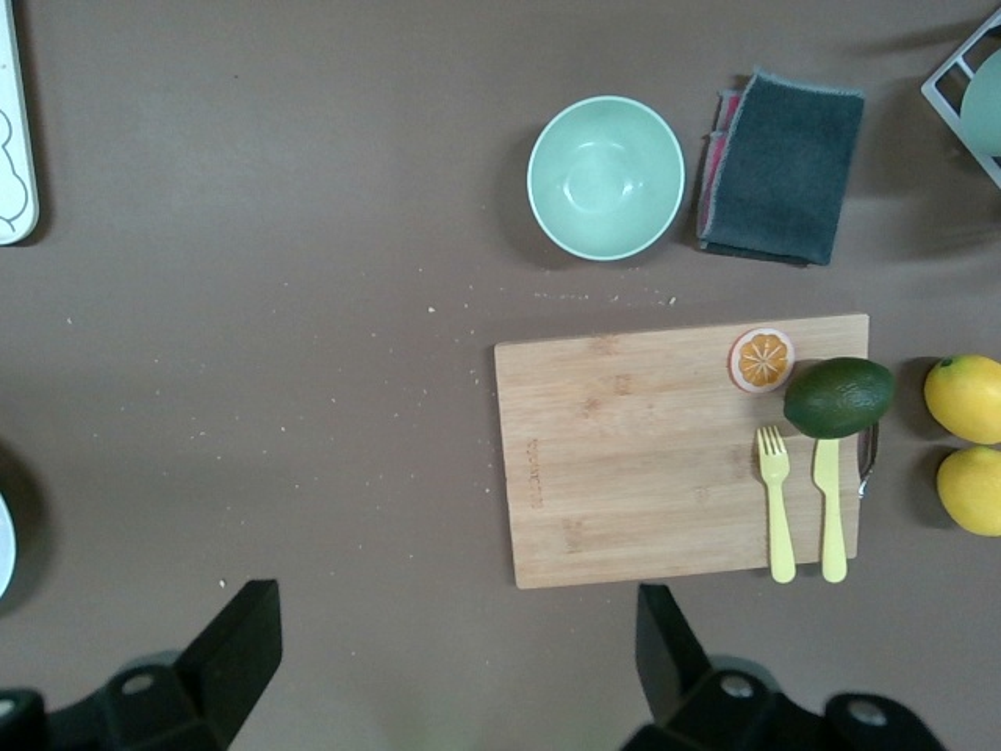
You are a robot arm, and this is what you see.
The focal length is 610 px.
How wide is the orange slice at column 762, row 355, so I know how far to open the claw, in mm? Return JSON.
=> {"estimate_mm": 57}
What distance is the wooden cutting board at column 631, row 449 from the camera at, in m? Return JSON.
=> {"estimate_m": 0.550}
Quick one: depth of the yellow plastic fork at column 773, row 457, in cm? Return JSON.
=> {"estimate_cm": 54.1}
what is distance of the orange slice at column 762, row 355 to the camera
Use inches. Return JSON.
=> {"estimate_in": 20.8}
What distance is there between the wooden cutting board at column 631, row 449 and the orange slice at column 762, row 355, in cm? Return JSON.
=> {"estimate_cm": 14.1}
